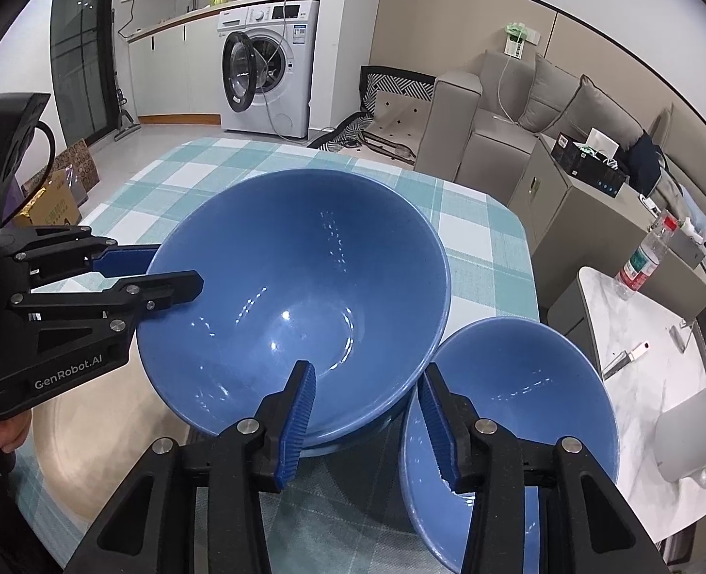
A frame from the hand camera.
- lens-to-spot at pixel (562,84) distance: 956 mm
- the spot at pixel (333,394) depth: 162 mm
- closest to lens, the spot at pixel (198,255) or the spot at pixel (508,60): the spot at pixel (198,255)
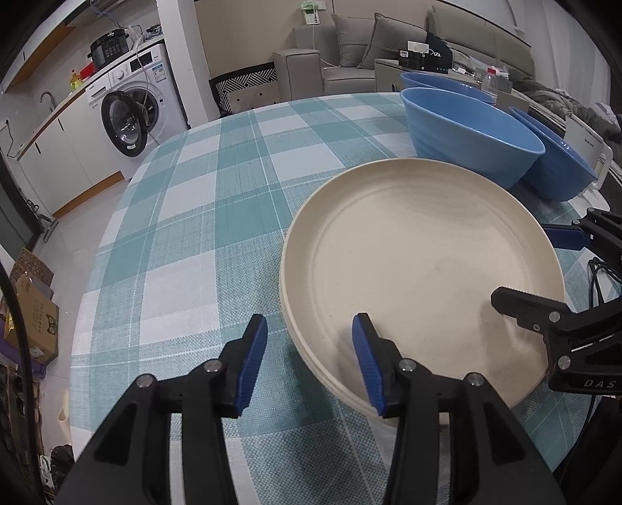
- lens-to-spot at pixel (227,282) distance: 176 mm
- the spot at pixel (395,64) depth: 683 mm
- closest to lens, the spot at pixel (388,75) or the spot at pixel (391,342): the spot at pixel (391,342)
